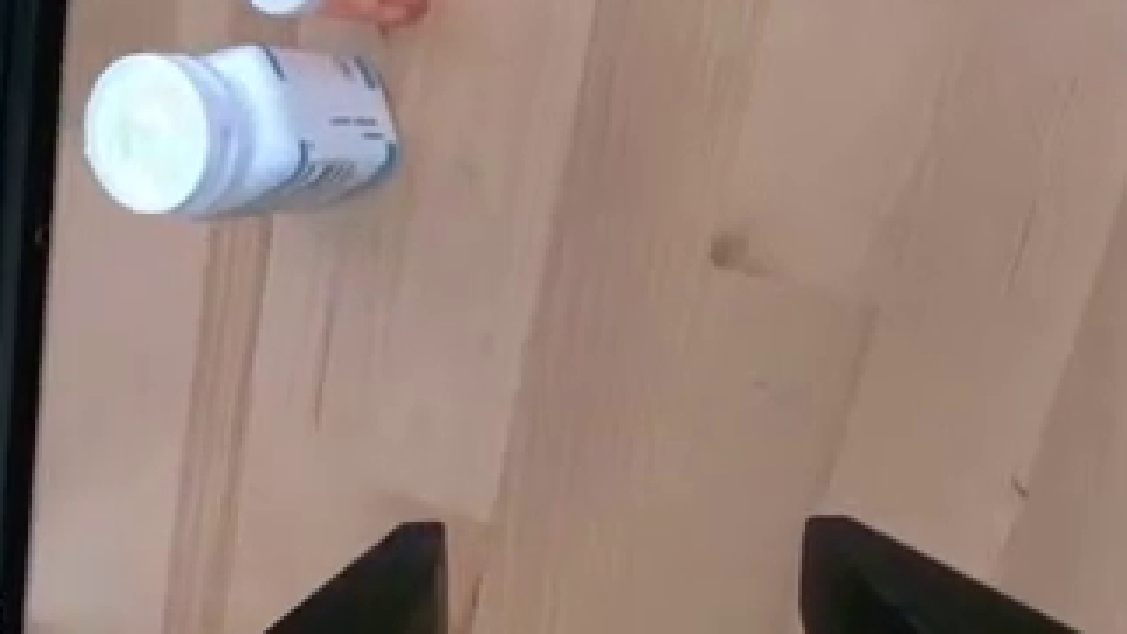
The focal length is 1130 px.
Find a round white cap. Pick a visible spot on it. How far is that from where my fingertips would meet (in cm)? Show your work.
Where the fingertips would meet: pixel (633, 589), depth ≈ 10.9 cm
Round white cap: pixel (148, 120), depth ≈ 27.6 cm
Forward = object depth − fingertip depth = 27.6 − 10.9 = 16.7 cm
Right of the fingertips ≈ -10.2 cm
Down from the fingertips ≈ -8.6 cm
Straight-line distance = √(forward² + right² + down²) = √(16.7² + (-10.2)² + (-8.6)²) = 21.4 cm
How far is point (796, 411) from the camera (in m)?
0.31
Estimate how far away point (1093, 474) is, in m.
0.29
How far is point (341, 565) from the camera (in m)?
0.39
